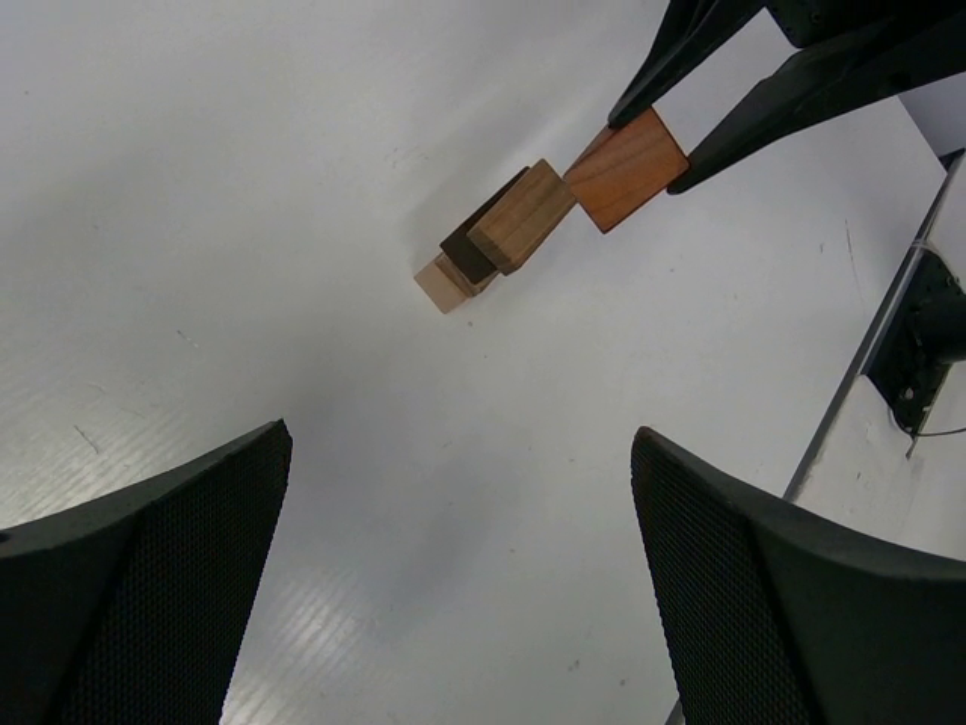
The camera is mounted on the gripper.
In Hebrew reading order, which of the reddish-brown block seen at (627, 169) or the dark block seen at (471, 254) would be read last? The dark block
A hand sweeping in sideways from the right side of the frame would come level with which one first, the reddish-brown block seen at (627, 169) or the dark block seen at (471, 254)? The reddish-brown block
